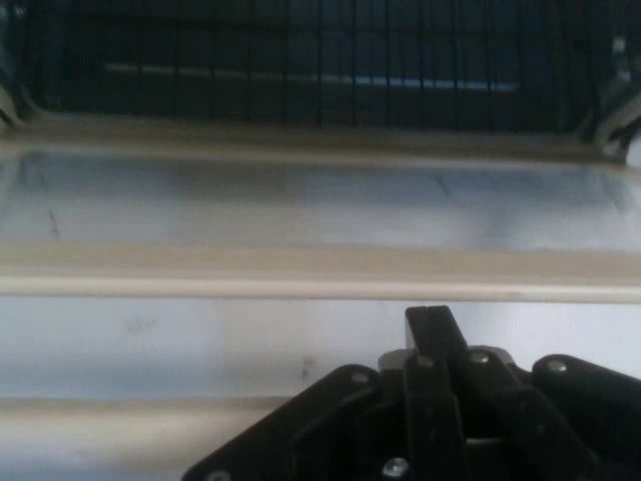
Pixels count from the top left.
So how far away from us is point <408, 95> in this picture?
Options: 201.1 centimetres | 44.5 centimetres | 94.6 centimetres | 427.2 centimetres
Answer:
44.5 centimetres
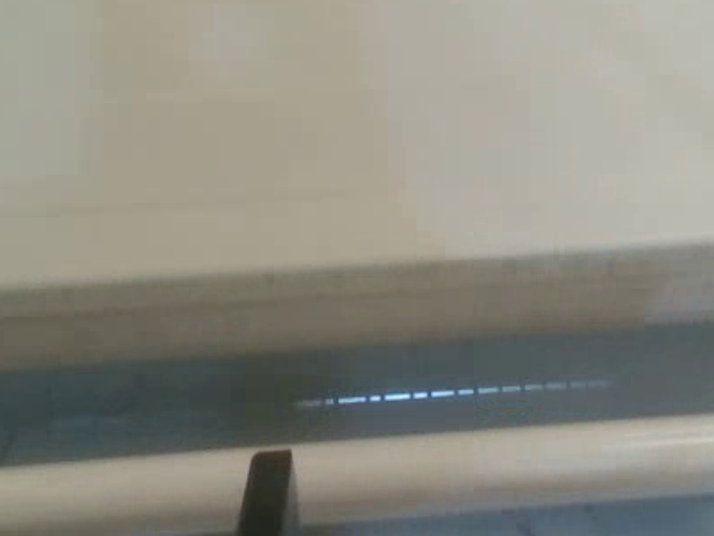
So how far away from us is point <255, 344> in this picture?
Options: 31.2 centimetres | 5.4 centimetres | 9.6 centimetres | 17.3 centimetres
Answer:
31.2 centimetres
